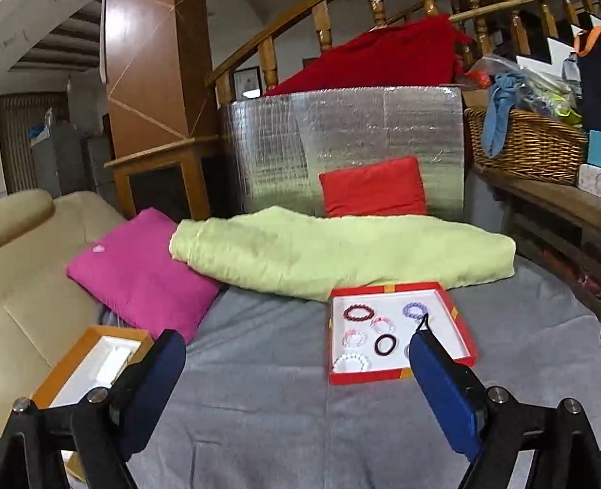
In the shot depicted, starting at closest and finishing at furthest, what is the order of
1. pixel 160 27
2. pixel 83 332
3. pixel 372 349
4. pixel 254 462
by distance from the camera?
pixel 254 462, pixel 372 349, pixel 83 332, pixel 160 27

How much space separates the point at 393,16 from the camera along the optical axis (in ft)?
6.253

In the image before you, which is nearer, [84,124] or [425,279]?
[425,279]

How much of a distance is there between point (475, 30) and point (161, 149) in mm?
1508

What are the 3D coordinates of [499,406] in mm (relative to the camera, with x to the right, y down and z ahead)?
(58, 47, 63)

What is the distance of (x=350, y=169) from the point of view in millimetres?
1204

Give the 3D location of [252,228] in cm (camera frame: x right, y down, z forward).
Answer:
(-14.0, -4.6, 86.1)

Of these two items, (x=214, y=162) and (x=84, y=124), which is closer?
(x=214, y=162)

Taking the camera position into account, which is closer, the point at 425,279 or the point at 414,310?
the point at 414,310

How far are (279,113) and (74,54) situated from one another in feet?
12.908

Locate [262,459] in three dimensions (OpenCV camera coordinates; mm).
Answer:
(-53, 309, 346)

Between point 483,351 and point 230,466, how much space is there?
0.486 metres

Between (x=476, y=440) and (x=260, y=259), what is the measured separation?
0.652 meters

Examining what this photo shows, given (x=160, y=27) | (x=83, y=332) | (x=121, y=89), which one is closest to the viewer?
(x=83, y=332)

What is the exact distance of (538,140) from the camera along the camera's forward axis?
0.652 meters

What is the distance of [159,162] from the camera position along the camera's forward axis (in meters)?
1.038

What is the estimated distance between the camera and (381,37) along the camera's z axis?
3.166ft

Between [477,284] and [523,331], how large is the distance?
21.1 centimetres

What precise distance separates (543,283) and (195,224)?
0.970 m

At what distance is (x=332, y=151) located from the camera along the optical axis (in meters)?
1.186

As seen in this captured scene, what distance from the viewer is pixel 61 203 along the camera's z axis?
824 mm

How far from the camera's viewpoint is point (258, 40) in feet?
3.512

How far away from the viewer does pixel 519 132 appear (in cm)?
68.3
